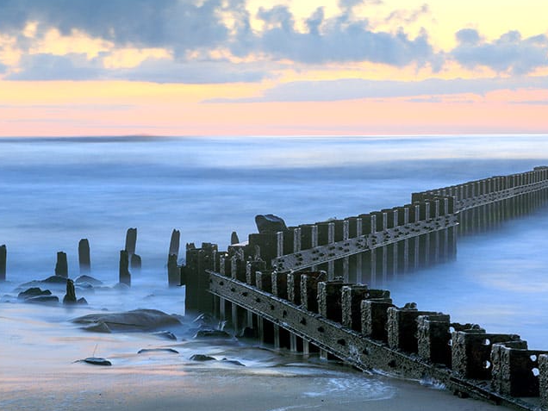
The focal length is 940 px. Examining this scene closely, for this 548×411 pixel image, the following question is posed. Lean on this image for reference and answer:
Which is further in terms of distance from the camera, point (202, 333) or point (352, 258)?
point (352, 258)

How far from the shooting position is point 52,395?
7.63 meters

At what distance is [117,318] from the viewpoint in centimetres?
1275

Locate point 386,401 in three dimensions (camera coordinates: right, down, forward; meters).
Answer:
(0.80, 1.39, 6.74)

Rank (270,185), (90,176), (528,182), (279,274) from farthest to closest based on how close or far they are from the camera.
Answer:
(90,176), (270,185), (528,182), (279,274)

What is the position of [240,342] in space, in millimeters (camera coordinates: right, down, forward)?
(-381, 1574, 10863)

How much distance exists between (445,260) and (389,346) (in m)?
14.3

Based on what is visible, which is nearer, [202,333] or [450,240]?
[202,333]

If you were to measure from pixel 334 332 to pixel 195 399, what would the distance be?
5.67ft

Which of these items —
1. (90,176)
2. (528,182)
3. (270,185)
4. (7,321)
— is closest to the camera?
(7,321)

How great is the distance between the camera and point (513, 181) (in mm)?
33113

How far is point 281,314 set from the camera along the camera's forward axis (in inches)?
384

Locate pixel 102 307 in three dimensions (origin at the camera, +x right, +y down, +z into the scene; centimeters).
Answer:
(-289, 171, 1584)

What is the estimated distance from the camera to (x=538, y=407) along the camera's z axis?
587 cm

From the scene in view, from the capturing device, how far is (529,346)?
1422 centimetres

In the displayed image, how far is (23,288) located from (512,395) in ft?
43.8

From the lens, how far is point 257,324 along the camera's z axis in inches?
425

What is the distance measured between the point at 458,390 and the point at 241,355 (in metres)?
3.84

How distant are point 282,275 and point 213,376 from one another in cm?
192

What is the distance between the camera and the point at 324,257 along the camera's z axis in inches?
554

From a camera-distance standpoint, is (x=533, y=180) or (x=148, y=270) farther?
(x=533, y=180)

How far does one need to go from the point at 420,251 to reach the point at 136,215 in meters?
21.3

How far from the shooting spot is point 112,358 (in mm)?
10148
